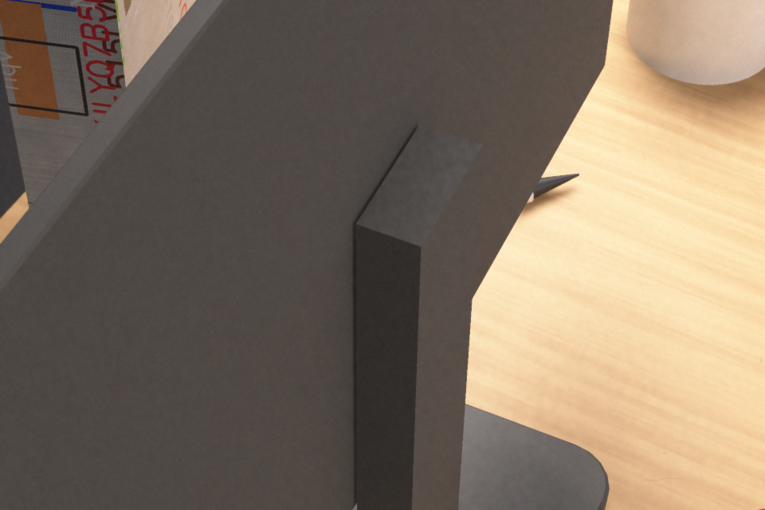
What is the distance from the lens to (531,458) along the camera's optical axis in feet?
3.056

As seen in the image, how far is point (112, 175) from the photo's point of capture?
47.2cm

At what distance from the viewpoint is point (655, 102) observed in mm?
1112

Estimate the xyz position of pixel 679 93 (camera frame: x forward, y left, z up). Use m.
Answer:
(1.117, -0.174, 0.095)

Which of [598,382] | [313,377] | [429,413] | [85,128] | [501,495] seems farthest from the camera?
[598,382]

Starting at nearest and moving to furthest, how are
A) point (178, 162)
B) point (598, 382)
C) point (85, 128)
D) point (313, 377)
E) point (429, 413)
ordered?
1. point (178, 162)
2. point (313, 377)
3. point (429, 413)
4. point (85, 128)
5. point (598, 382)

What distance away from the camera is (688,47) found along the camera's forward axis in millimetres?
1104

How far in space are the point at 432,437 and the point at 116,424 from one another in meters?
0.265

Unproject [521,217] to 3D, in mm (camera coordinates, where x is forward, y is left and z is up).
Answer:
(1051, -77, 20)

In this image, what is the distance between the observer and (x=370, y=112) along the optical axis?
0.646m

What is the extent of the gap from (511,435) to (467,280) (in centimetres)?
21.7

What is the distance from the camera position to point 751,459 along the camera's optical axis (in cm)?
94.4

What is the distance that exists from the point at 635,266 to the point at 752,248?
0.066 m

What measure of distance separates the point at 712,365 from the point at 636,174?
0.139 metres

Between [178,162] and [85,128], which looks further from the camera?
[85,128]

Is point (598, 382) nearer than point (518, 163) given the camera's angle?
No

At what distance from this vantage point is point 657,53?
3.676 feet

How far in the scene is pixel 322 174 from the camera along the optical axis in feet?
2.037

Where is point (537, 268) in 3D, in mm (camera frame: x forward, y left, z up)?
(1026, -83, -8)

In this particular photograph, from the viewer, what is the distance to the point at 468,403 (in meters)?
0.966

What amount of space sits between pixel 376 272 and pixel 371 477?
0.129 m

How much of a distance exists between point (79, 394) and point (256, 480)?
17.5cm

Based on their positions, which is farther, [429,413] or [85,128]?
[85,128]
